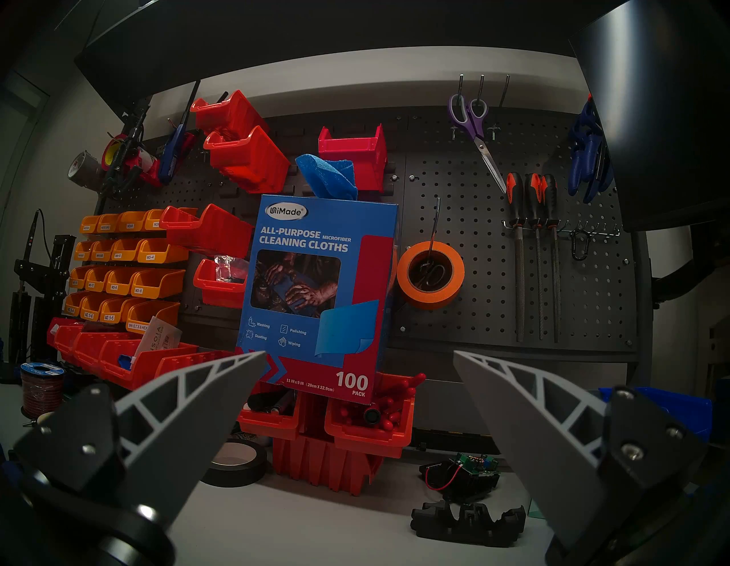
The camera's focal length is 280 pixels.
The camera sees the cloth box at (316, 292) at a depth of 32.9 cm.
When the spot at (421, 320) and the spot at (468, 512) are compared by camera distance, the farther is the spot at (421, 320).
Between the low notched black strip at (468, 524) and the spot at (137, 296), the nearer to the camera turns out to be the low notched black strip at (468, 524).
Taking depth into account, the low notched black strip at (468, 524) and the cloth box at (316, 292) are 31.4 cm apart.
Weighing the spot at (598, 263) against the spot at (206, 507) for camera distance, the nearer is the spot at (206, 507).
